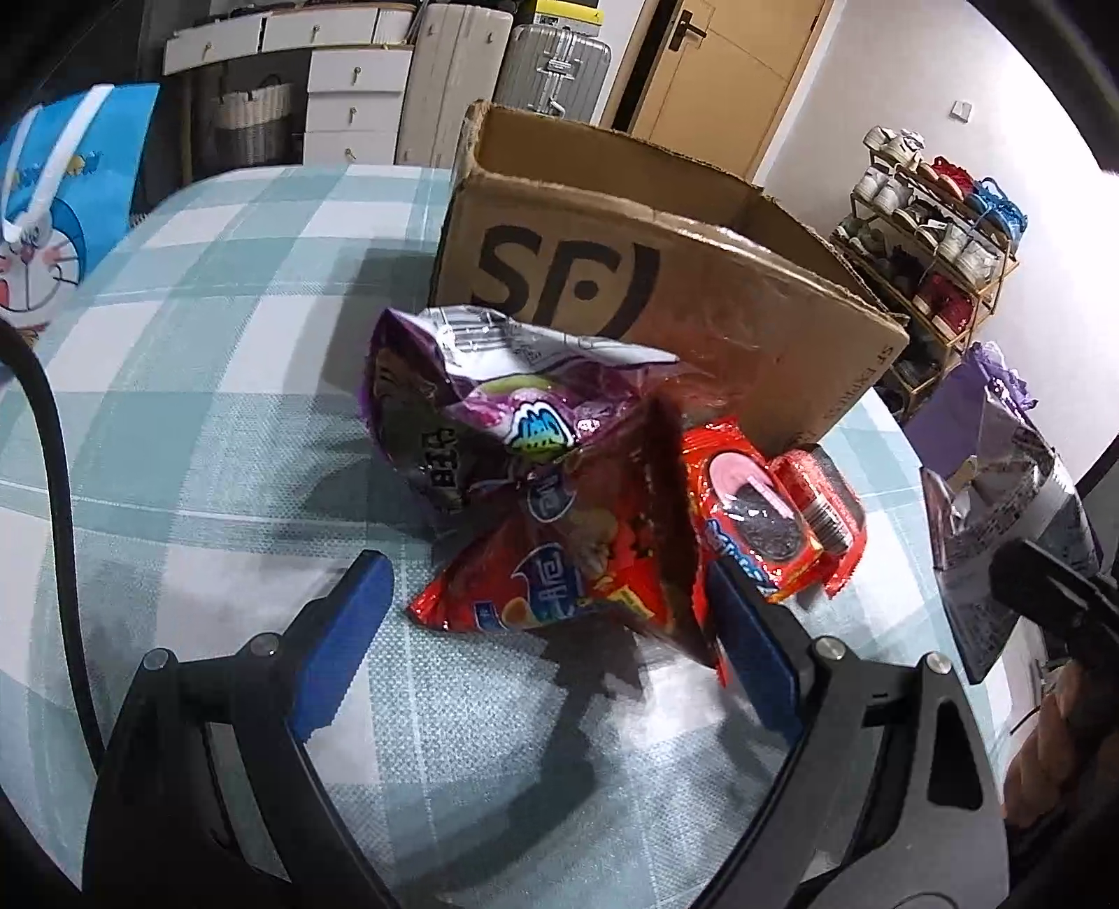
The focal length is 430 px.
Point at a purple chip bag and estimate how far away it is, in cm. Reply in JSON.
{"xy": [472, 399], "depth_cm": 11.5}
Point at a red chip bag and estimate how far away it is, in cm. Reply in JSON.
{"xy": [810, 475], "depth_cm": 22.1}
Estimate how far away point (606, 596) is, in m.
0.112
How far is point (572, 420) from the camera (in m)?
0.126
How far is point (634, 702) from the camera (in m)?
0.149
